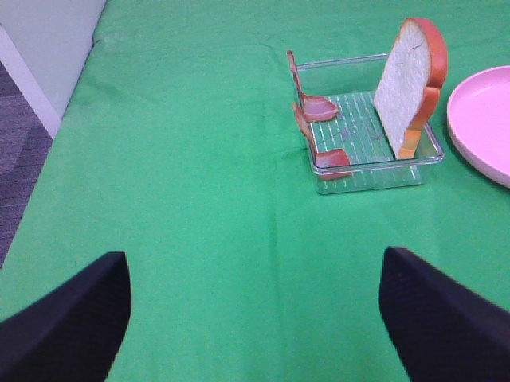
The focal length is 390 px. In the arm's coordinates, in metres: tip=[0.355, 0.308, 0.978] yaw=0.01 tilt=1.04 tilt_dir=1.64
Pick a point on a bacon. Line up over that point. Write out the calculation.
Bacon: at (315, 107)
Going straight down, the gripper lands: below the picture
Gap right in the picture ≈ 0.064 m
Gap up in the picture ≈ 0.349 m
Picture right, in the arm's axes = (cos(yaw), sin(yaw)) = (cos(0.01), sin(0.01)) = (1.000, 0.010)
Picture up, in the arm's axes = (-sin(yaw), cos(yaw)) = (-0.010, 1.000)
Move = gap right × picture right + gap up × picture up = 0.064 × (1.000, 0.010) + 0.349 × (-0.010, 1.000) = (0.061, 0.350) m
Target = tip + move = (0.355, 0.308) + (0.061, 0.350) = (0.416, 0.658) m
Length of the move = √(0.061² + 0.350²) = 0.355 m
Lined up already (within 0.02 m)? 0.355 ≥ 0.02, so no
